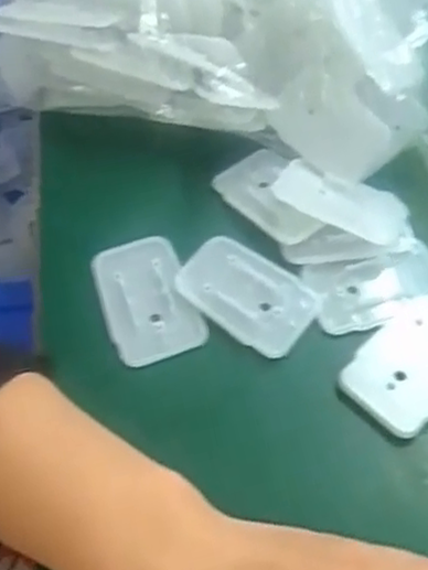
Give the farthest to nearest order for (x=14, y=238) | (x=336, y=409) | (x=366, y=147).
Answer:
1. (x=14, y=238)
2. (x=366, y=147)
3. (x=336, y=409)

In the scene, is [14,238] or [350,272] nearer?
[350,272]

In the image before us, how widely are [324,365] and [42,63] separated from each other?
8.77 inches

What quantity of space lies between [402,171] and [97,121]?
174 millimetres

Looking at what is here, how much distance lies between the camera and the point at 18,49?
0.41 metres

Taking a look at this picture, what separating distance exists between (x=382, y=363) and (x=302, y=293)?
52mm

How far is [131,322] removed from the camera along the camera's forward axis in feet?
1.25

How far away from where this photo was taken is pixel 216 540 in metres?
0.28

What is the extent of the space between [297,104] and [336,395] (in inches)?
6.24

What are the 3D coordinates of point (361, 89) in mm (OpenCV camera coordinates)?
(80, -107, 405)

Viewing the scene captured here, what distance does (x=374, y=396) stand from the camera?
0.36 m

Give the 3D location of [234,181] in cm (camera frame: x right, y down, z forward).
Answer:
(1.1, -5.8, 42.1)

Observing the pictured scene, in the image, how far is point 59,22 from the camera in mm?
402

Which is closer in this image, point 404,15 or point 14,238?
point 404,15

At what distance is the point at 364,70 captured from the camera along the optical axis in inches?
15.78

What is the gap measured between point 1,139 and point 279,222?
1.403 feet

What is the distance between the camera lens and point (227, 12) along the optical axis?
416 millimetres

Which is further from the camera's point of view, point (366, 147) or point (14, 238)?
point (14, 238)

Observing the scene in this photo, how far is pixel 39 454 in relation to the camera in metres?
0.29

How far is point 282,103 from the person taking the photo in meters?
0.41

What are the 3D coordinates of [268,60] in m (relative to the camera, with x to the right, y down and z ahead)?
(0.031, -0.127, 0.418)

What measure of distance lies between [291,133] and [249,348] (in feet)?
0.41

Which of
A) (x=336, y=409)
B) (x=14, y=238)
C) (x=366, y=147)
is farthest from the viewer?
(x=14, y=238)
